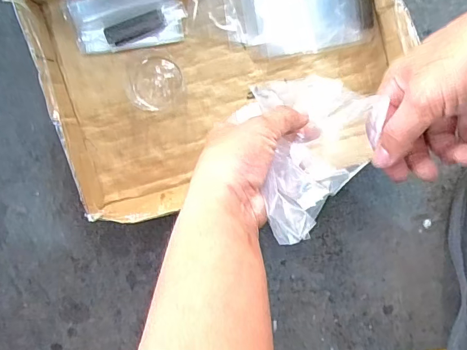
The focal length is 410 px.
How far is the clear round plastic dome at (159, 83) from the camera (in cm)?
42.4
